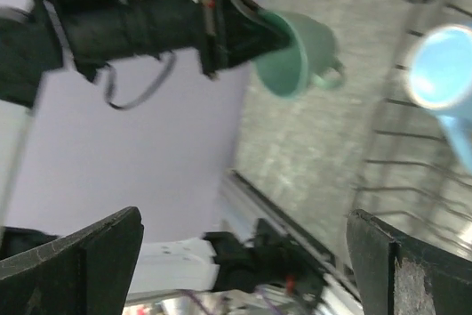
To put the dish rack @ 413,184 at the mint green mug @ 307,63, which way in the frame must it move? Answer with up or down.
Up

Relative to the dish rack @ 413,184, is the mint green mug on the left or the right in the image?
Left

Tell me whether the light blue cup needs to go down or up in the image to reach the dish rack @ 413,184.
Down

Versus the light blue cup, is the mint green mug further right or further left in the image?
Left

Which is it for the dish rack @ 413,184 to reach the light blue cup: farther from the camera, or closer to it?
Closer

